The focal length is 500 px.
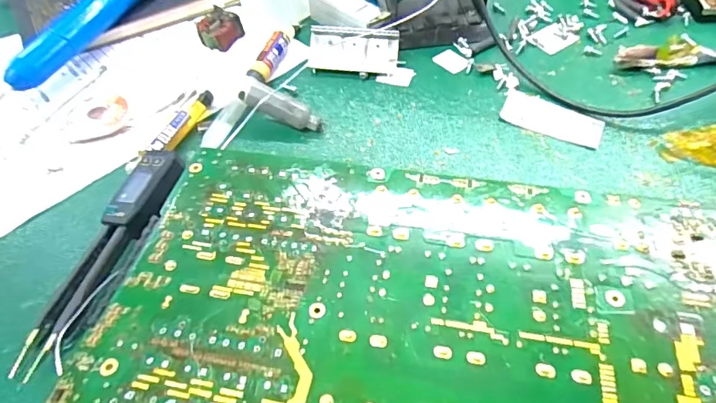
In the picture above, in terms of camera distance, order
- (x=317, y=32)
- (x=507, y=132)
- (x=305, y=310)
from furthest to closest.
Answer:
(x=317, y=32)
(x=507, y=132)
(x=305, y=310)

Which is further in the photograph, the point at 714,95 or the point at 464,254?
the point at 714,95

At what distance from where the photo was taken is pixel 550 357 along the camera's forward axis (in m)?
0.211

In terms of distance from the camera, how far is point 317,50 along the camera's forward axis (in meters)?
0.404

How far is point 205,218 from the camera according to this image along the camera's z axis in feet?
0.899

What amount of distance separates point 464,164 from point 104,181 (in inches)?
9.55

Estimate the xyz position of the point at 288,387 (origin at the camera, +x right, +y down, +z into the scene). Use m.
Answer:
(-0.029, 0.078, 0.210)

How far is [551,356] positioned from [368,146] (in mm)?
193

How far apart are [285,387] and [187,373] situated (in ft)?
0.144

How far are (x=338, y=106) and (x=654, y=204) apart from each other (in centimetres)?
22.0

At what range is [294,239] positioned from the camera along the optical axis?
261 millimetres

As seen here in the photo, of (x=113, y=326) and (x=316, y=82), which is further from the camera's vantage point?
(x=316, y=82)

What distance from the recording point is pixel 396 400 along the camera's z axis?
8.04 inches

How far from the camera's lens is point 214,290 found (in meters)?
0.244

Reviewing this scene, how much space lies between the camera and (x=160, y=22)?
45.7 cm

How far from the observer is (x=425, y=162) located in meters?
0.345

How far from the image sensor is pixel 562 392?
0.659 feet

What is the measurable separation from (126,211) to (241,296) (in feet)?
0.350

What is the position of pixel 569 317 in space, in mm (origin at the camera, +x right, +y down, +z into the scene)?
(93, 51, 222)

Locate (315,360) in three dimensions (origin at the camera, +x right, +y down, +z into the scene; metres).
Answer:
(-0.018, 0.069, 0.217)

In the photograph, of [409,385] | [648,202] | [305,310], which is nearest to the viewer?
[409,385]

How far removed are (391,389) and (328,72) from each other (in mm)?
270
